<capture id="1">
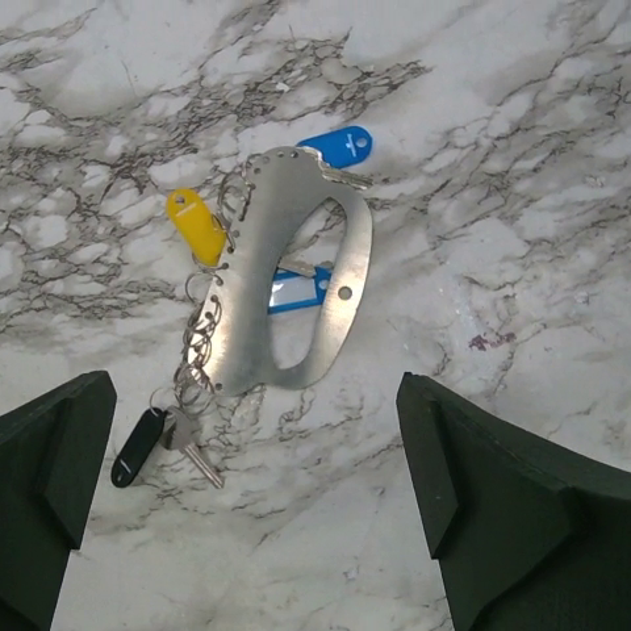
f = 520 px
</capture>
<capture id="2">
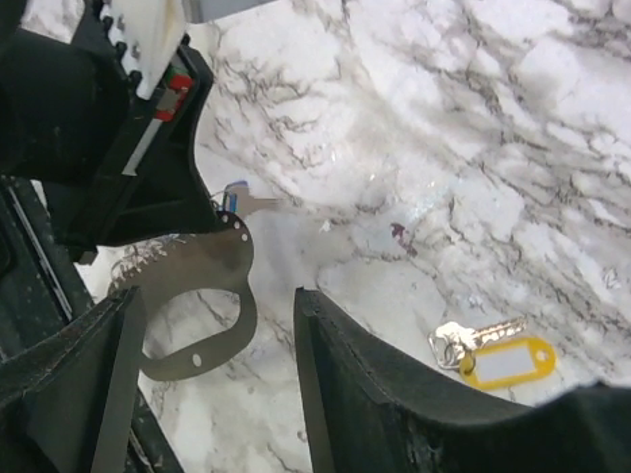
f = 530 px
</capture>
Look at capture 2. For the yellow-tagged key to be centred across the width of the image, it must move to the left.
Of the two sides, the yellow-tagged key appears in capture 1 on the left.
